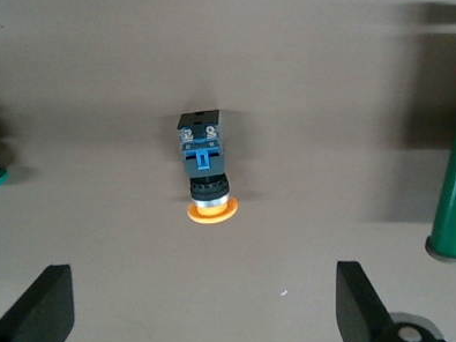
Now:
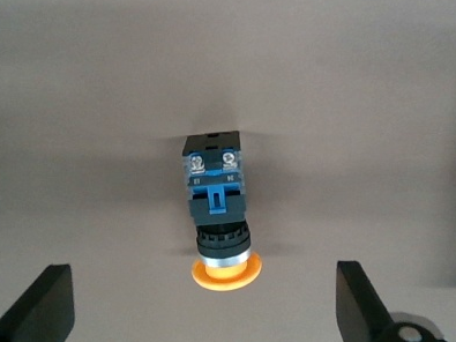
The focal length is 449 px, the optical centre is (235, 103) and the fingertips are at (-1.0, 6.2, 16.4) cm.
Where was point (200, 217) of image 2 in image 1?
[191, 172]
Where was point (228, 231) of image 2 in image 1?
[211, 181]
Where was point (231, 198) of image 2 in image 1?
[213, 158]
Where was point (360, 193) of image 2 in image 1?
[311, 153]
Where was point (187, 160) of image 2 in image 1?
[181, 132]
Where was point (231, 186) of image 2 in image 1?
[212, 150]
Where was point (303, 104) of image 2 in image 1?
[265, 88]
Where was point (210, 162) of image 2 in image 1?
[197, 133]
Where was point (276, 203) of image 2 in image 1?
[247, 160]
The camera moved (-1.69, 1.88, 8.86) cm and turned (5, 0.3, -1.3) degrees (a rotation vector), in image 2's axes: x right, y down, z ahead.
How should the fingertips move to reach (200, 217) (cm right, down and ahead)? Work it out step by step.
In image 1: (191, 172)
Lens distortion: small
Without the rotation = (191, 172) rotated by (-5, -0.3, 1.3) degrees = (186, 212)
Disparity in x = 186 - 200 = -14 px
Pixels from centre = 186 - 235 = -49 px
Depth = (focal length · move right - pixels from centre · move ahead) / disparity = (449 · (-1.69) - (-49) · 8.86) / (-14) = (-758.81 - (-434.14)) / (-14) = -324.67 / (-14) = 23.2 cm
Right of the camera = (x - centre x) · depth / focal length = (200 - 235) · 23.2 / 449 = -1.8 cm
Down from the camera = (y - centre y) · depth / focal length = (217 - 103) · 23.2 / 449 = 5.9 cm
Offset = (right, down, depth) - fingertips = (-1.8, 5.9, 23.2) - (-1.0, 6.2, 16.4) = (-0.8, -0.3, 6.8) cm
Would closing now pinch that exact spot? no
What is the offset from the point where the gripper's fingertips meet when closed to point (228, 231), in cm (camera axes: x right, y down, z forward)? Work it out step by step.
In image 1: (211, 181)
Lens distortion: small
Without the rotation = (211, 181) rotated by (-5, -0.3, 1.3) degrees = (206, 222)
Disparity in x = 206 - 228 = -22 px
Pixels from centre = 206 - 235 = -29 px
Depth = (focal length · move right - pixels from centre · move ahead) / disparity = (449 · (-1.69) - (-29) · 8.86) / (-22) = (-758.81 - (-256.94)) / (-22) = -501.87 / (-22) = 22.8 cm
Right of the camera = (x - centre x) · depth / focal length = (228 - 235) · 22.8 / 449 = -0.4 cm
Down from the camera = (y - centre y) · depth / focal length = (231 - 103) · 22.8 / 449 = 6.5 cm
Offset = (right, down, depth) - fingertips = (-0.4, 6.5, 22.8) - (-1.0, 6.2, 16.4) = (0.6, 0.3, 6.4) cm
Would closing now pinch that exact spot? no
